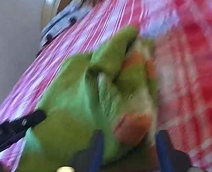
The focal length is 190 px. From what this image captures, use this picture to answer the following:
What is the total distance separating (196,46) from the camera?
22.8 cm

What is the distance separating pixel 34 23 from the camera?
1.99m

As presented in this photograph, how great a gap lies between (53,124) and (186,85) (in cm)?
15.6

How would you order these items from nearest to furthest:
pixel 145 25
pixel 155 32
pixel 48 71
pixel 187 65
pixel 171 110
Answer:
pixel 171 110 → pixel 187 65 → pixel 155 32 → pixel 145 25 → pixel 48 71

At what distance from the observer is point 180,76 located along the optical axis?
7.96 inches

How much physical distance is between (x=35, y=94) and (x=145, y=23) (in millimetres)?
391

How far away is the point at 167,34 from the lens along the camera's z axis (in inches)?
12.05

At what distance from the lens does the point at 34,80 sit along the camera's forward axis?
74.6 cm

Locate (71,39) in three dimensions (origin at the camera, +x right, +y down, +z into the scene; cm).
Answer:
(-17.2, -22.9, 90.8)

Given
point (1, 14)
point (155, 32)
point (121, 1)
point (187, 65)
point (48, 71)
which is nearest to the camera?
point (187, 65)

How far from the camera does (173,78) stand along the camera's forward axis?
0.21 meters

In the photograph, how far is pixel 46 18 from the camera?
1.88 metres

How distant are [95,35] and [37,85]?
0.27 m

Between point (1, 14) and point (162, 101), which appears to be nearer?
point (162, 101)

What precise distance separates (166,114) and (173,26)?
19.9 cm

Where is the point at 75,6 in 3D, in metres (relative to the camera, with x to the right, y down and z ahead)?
(-0.266, -0.659, 1.458)

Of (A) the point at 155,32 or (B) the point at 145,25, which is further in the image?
(B) the point at 145,25

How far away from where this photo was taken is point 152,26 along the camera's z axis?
1.193ft

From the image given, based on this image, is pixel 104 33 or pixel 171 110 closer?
pixel 171 110

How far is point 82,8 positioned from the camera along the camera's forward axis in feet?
4.85

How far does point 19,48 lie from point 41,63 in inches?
57.40

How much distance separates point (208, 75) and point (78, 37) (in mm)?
741

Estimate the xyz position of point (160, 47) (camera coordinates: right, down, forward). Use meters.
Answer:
(0.085, -0.062, 0.286)
